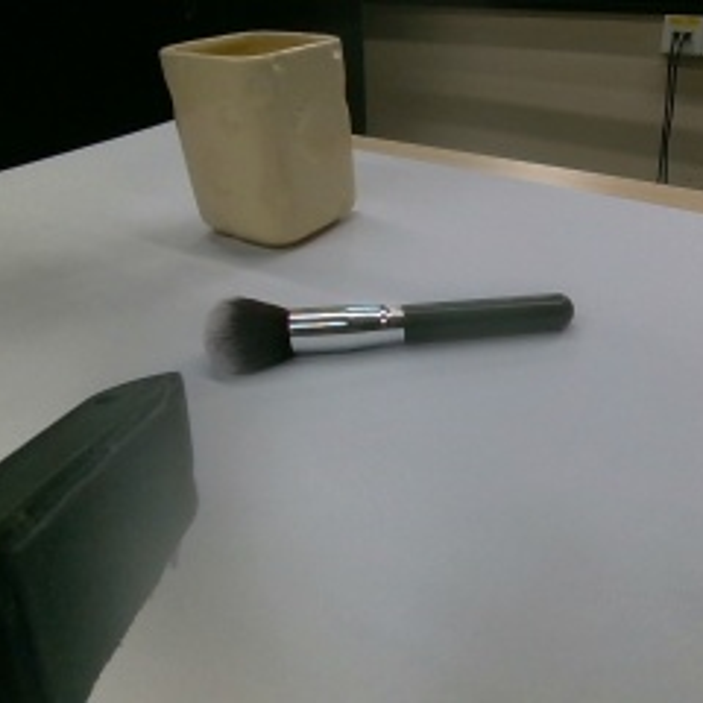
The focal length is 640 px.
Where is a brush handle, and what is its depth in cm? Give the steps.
Position in the image: (528, 314)
Endpoints: (406, 324), (573, 311)
Apparent size = √((573 - 406)² + (324 - 311)²) = 168 px
True size ≈ 7.7 cm
Depth = focal length · true size / apparent size = 640 · 7.7 / 168 = 29.3 cm
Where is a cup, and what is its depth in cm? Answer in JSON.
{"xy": [256, 80], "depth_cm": 32.7}
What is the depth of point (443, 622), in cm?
17.8
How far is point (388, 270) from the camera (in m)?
0.357
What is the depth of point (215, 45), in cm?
38.2
